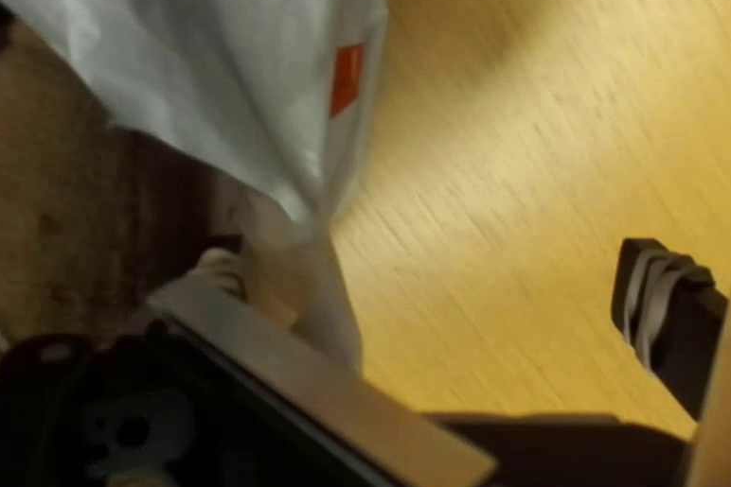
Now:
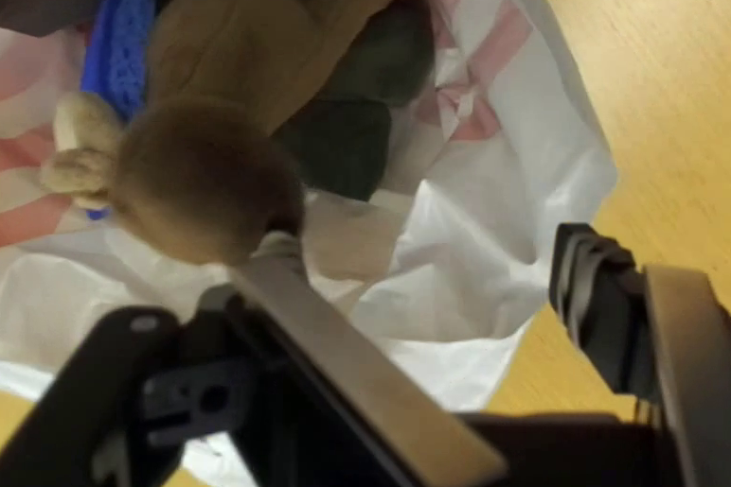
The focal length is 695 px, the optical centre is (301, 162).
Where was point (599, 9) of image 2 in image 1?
[654, 202]
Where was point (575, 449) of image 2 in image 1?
on the gripper
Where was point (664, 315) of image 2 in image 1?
on the gripper
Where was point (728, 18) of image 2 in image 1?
out of view
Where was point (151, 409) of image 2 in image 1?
on the gripper
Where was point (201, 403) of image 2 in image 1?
on the gripper
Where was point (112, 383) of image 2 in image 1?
on the gripper
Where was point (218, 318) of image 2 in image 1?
on the gripper
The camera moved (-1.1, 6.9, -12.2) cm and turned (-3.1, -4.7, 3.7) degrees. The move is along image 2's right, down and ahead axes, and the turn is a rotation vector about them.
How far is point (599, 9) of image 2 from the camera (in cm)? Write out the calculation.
Match in image 1: (654, 202)
Lens distortion: small
With the camera's turn undone = (654, 202) rotated by (3.1, 4.7, -3.7) degrees = (729, 140)
Parallax in y = 140 - 9 = 131 px
Pixels from centre = 140 - 162 = -22 px
Depth = (focal length × move down - pixels from centre × move ahead) / parallax = (695 × 6.9 - (-22) × (-12.2)) / 131 = (4795.5 - 268.4) / 131 = 4527.1 / 131 = 34.6 cm
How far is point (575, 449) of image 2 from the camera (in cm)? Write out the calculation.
Match in image 1: it moves with the camera, so can't triangulate
Depth ≈ 8.9 cm
